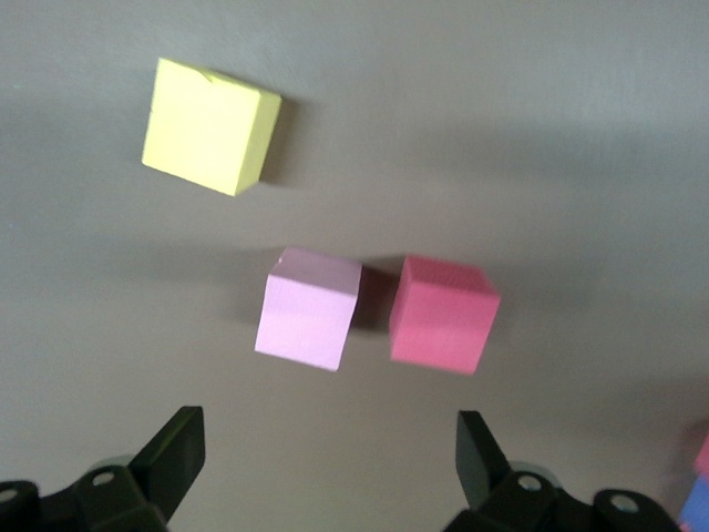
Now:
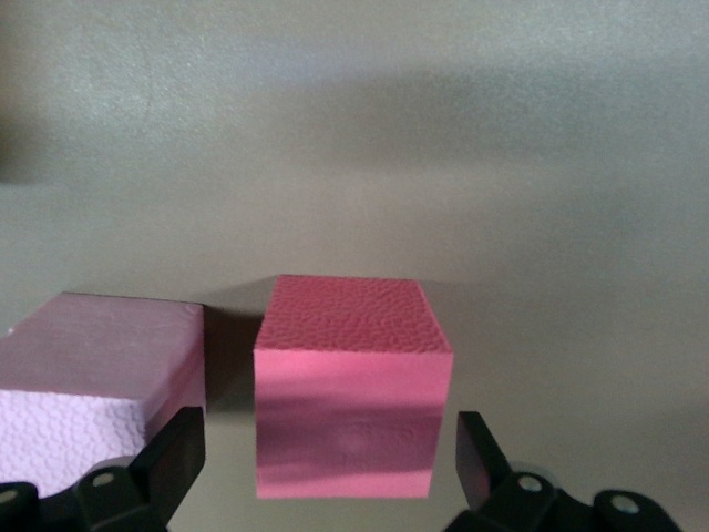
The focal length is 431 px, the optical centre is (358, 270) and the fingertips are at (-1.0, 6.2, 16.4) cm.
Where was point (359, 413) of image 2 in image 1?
[450, 321]
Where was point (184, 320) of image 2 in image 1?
[357, 269]
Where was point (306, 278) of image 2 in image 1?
[421, 256]
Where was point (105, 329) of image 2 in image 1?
[323, 266]
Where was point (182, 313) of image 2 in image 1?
[354, 265]
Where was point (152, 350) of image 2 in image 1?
[348, 278]
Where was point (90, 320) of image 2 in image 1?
[314, 261]
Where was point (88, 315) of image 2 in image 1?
[310, 258]
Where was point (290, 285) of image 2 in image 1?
[415, 259]
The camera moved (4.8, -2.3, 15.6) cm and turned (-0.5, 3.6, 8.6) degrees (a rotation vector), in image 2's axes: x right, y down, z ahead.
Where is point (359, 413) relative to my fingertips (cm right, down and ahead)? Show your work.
In image 1: (450, 321)
Lens distortion: small
Corrected for the turn = (450, 321) rotated by (0.5, -3.6, -8.6) degrees = (428, 304)
Shift in y = 304 - 413 = -109 px
Pixels from centre = 304 - 270 = 34 px
Depth = (focal length * move down - pixels from centre * move ahead) / shift = (431 * (-2.3) - 34 * 15.6) / (-109) = (-991.3 - 530.4) / (-109) = -1521.7 / (-109) = 14.0 cm
Right of the camera = (x - centre x) * depth / focal length = (359 - 358) * 14.0 / 431 = 0.0 cm
Down from the camera = (y - centre y) * depth / focal length = (413 - 270) * 14.0 / 431 = 4.6 cm
From the fingertips = (right, down, depth) - fingertips = (0.0, 4.6, 14.0) - (-1.0, 6.2, 16.4) = (1.0, -1.6, -2.4) cm
Between the fingers? maybe
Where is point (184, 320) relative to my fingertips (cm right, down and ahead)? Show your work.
In image 1: (357, 269)
Lens distortion: small
Corrected for the turn = (357, 269) rotated by (0.5, -3.6, -8.6) degrees = (330, 267)
Shift in x = 330 - 184 = 146 px
Pixels from centre = 330 - 358 = -28 px
Depth = (focal length * move right - pixels from centre * move ahead) / shift = (431 * 4.8 - (-28) * 15.6) / 146 = (2068.8 - (-436.8)) / 146 = 2505.6 / 146 = 17.2 cm
Right of the camera = (x - centre x) * depth / focal length = (184 - 358) * 17.2 / 431 = -6.9 cm
Down from the camera = (y - centre y) * depth / focal length = (320 - 270) * 17.2 / 431 = 2.0 cm
From the fingertips = (right, down, depth) - fingertips = (-6.9, 2.0, 17.2) - (-1.0, 6.2, 16.4) = (-5.9, -4.2, 0.8) cm
Between the fingers? no
